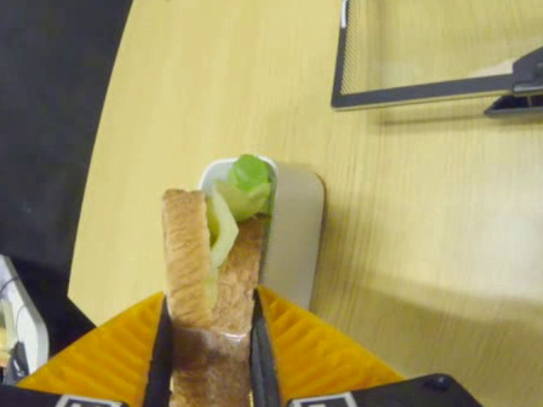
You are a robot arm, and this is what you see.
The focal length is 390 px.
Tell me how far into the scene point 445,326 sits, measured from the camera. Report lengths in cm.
Maybe 17.8 centimetres.
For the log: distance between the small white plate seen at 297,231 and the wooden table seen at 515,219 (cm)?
About 11.7 centimetres, straight-line.
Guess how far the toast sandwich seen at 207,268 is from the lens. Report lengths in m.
0.130 metres, roughly.
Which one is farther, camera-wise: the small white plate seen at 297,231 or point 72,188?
Point 72,188, by depth.
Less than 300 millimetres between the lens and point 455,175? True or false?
true
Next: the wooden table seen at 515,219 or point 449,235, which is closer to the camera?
The wooden table seen at 515,219 sits closer.
